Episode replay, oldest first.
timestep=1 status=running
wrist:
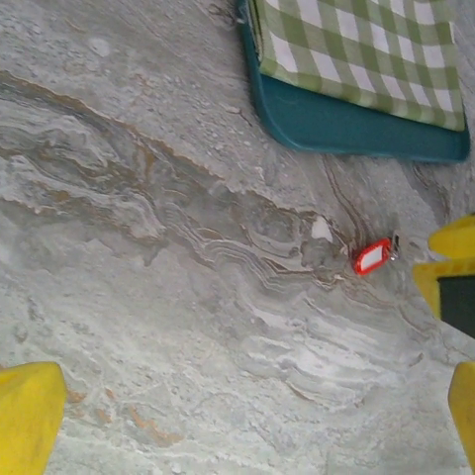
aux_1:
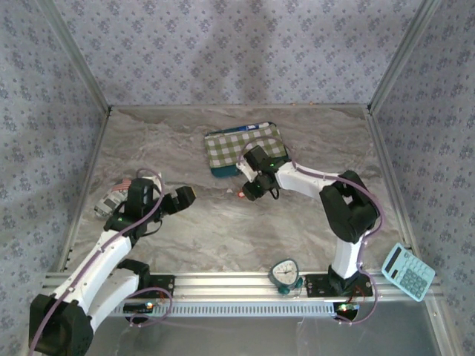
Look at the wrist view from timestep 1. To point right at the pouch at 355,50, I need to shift 0.085m to the right and 0.075m up.
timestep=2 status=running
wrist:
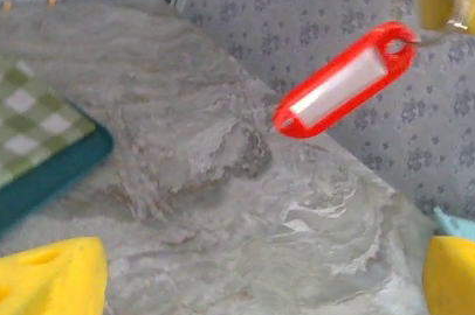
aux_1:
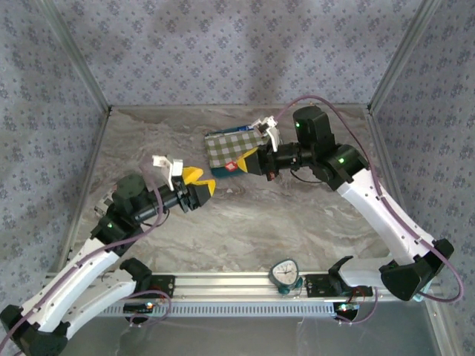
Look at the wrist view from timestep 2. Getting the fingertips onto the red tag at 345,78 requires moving 0.023m to the right, 0.018m up and 0.052m forward.
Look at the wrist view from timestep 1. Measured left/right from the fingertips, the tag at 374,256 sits 0.093m to the right.
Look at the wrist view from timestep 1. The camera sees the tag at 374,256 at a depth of 0.306m.
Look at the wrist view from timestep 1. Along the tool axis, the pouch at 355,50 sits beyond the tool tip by 0.302m.
